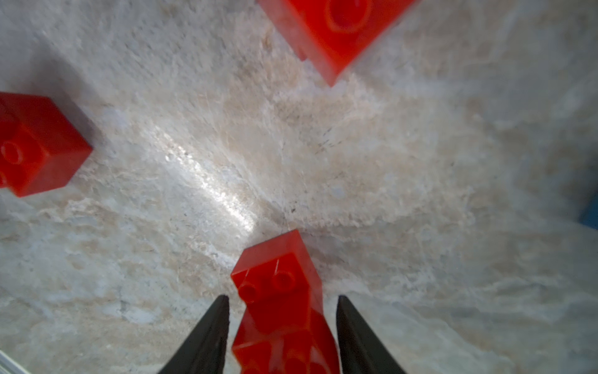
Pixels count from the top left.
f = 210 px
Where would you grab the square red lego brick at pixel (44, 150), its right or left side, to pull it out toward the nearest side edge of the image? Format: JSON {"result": "left"}
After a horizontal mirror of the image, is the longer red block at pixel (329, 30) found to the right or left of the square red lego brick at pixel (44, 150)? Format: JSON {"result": "left"}
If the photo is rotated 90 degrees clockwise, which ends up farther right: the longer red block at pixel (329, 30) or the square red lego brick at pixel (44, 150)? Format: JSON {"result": "the longer red block"}
